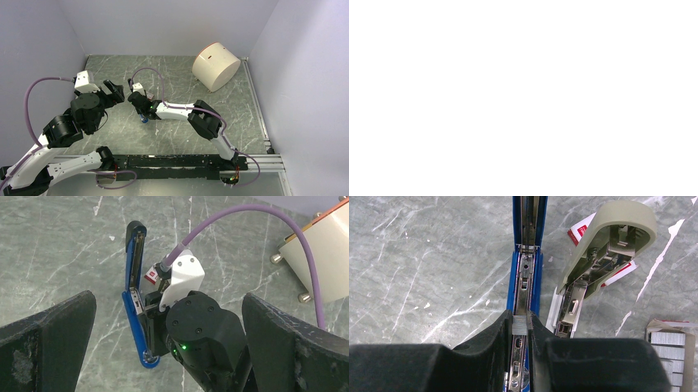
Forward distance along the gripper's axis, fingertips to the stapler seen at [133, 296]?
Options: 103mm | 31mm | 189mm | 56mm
189mm
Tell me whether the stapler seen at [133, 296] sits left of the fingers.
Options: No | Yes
Yes
